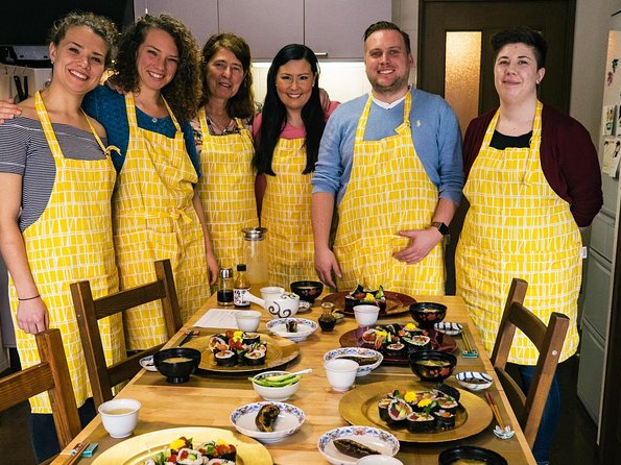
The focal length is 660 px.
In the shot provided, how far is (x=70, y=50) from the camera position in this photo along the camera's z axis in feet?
6.62

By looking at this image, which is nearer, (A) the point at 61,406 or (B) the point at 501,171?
(A) the point at 61,406

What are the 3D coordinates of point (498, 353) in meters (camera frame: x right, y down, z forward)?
(0.49, 0.32, 1.72)

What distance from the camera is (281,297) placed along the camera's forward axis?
185 centimetres

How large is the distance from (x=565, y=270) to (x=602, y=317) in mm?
905

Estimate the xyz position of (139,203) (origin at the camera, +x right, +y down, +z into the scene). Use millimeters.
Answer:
(-582, -98, 2242)

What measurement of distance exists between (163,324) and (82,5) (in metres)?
1.93

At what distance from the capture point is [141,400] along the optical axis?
4.36ft

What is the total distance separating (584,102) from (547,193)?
91.4 inches

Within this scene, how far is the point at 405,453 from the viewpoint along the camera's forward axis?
3.68ft

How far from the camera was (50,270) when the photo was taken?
1930 millimetres

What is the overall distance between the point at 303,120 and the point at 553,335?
1.60 meters

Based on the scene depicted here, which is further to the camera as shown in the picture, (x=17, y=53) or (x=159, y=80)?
(x=17, y=53)

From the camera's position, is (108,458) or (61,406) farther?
(61,406)

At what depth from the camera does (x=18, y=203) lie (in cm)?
189

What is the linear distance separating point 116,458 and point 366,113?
1685 mm

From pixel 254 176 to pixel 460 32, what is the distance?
2.17 metres

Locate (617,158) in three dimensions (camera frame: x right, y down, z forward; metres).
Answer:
(1.29, -0.31, 2.74)

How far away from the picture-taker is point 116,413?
1205 millimetres

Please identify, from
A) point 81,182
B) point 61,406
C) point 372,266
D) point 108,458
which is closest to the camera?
point 108,458

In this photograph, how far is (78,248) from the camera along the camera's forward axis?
6.44 ft

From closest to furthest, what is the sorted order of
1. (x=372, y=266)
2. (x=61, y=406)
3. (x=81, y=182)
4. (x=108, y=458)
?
(x=108, y=458), (x=61, y=406), (x=81, y=182), (x=372, y=266)

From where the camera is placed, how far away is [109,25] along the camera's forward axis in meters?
2.14
